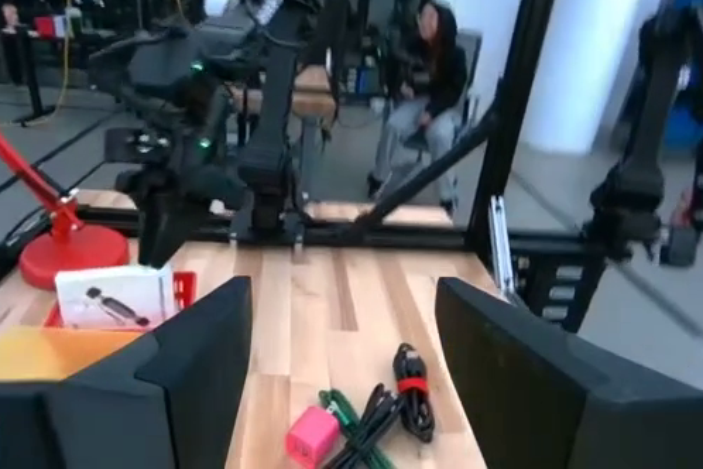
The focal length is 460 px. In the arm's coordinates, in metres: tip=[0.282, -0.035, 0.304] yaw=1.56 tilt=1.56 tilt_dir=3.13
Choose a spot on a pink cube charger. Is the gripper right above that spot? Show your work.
Pink cube charger: at (314, 432)
Where the gripper would land: below the picture
Gap right in the picture ≈ 0.020 m
Gap up in the picture ≈ 0.217 m
Picture right, in the arm's axes = (cos(yaw), sin(yaw)) = (cos(1.56), sin(1.56)) = (0.011, 1.000)
Picture up, in the arm's axes = (-sin(yaw), cos(yaw)) = (-1.000, 0.011)
Move = gap right · picture right + gap up · picture up = 0.020 · (0.011, 1.000) + 0.217 · (-1.000, 0.011) = (-0.217, 0.022) m
Goal = tip + move = (0.282, -0.035) + (-0.217, 0.022) = (0.065, -0.013) m
Length of the move = √((-0.217)² + 0.022²) = 0.218 m
Lined up (within 0.02 m)? 0.218 ≥ 0.02, so no
